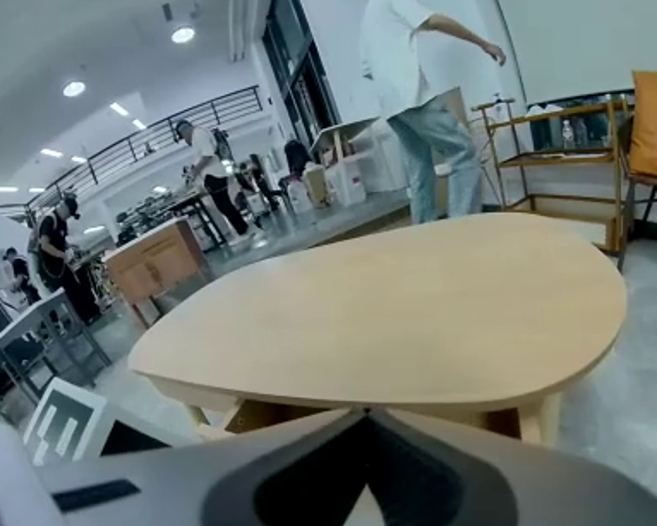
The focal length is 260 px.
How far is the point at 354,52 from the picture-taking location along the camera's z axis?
7.895 ft

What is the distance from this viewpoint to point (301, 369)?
0.29 meters

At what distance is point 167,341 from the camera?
0.53m

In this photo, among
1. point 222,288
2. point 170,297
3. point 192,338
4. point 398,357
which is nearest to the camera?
point 398,357

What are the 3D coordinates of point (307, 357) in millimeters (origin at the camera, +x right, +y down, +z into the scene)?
(-27, 114, 303)

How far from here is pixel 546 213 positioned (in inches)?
50.15

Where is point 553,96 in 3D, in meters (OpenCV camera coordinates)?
(1.319, -1.063, 1.085)

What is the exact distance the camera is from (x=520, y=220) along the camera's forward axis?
1.415 ft

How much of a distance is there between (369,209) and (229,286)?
6.029ft

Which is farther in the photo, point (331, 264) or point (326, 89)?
point (326, 89)

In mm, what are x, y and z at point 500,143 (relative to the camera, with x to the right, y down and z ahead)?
(1092, -814, 1396)

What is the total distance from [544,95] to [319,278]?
1828 millimetres

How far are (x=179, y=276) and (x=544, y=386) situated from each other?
6.534ft

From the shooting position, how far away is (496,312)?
24.0 centimetres

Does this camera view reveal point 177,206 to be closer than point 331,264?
No

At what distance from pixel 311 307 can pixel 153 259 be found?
1688 mm

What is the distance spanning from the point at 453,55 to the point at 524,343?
6.874 ft

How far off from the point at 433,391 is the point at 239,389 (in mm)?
226

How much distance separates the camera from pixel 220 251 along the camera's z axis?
309.1 cm

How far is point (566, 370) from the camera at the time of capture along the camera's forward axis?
0.463ft

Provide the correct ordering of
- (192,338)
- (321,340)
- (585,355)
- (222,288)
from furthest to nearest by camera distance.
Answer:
(222,288)
(192,338)
(321,340)
(585,355)

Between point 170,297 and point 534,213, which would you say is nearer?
point 534,213

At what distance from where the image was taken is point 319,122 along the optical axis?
15.571ft
